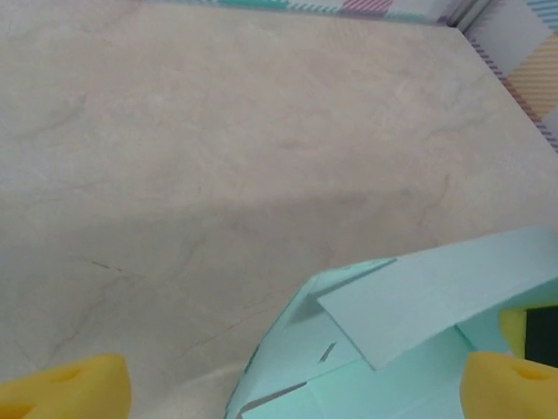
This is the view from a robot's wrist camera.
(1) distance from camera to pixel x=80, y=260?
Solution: about 10.4 inches
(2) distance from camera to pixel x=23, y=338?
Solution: about 9.1 inches
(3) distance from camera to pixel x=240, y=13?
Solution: about 18.3 inches
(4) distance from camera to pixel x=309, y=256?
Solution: about 13.0 inches
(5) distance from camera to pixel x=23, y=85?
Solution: about 12.4 inches
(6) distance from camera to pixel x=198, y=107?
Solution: about 14.5 inches
